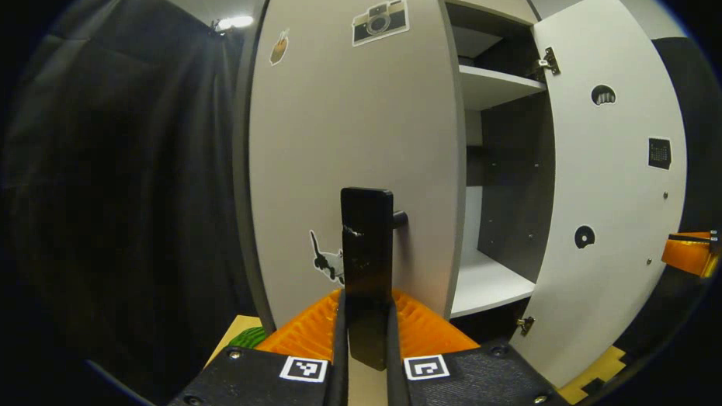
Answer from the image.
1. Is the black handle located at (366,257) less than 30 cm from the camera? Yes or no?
yes
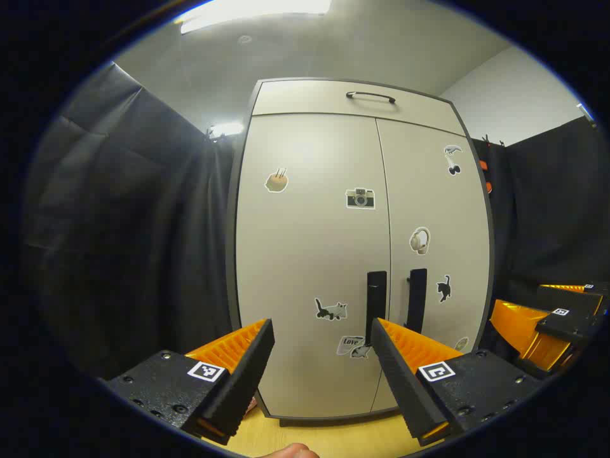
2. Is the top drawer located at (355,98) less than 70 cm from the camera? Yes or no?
yes
